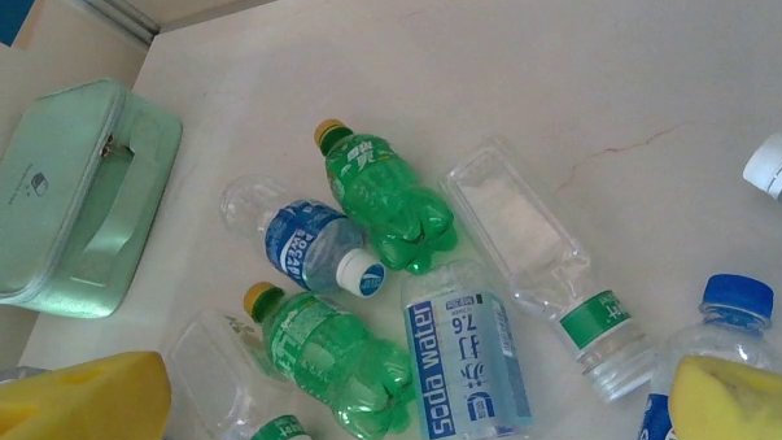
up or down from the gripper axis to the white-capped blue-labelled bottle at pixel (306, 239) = Down
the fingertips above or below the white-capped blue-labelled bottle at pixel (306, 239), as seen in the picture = Below
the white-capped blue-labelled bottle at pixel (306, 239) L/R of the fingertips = Left
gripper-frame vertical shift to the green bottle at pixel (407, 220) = 4 inches down
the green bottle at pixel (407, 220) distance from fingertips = 10 inches
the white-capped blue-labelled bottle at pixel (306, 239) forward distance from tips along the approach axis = 10 inches
